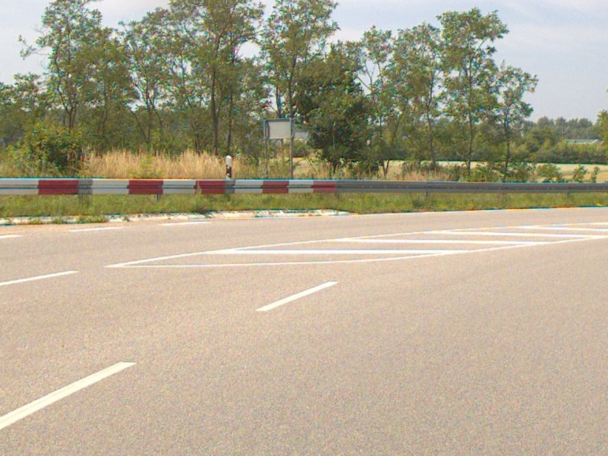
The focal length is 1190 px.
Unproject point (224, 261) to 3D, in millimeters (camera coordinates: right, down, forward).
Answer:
(-1160, 466, 17791)

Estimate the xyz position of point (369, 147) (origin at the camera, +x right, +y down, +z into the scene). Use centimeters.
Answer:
(228, -269, 4167)

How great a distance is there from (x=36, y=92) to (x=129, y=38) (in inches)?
133

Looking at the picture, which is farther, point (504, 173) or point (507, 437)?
point (504, 173)

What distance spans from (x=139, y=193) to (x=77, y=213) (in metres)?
1.77

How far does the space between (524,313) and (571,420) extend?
220 inches

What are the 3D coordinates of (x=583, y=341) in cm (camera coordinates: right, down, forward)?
(259, 100, 1096)

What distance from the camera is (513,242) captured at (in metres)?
24.3

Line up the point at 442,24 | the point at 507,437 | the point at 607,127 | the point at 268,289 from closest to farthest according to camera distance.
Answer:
the point at 507,437
the point at 268,289
the point at 442,24
the point at 607,127

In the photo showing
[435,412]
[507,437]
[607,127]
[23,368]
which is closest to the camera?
[507,437]

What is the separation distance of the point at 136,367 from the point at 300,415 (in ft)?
6.15

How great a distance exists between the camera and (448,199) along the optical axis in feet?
114

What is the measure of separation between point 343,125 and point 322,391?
36.6m

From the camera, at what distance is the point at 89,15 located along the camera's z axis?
128 feet

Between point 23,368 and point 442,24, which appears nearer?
point 23,368

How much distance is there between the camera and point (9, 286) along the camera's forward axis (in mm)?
13921

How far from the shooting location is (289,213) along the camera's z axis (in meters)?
28.9

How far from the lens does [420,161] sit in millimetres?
43741

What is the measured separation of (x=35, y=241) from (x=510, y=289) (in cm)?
831

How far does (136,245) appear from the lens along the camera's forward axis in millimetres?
19705

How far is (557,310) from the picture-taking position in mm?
13337

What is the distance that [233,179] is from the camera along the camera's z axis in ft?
106

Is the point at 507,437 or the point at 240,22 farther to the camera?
the point at 240,22
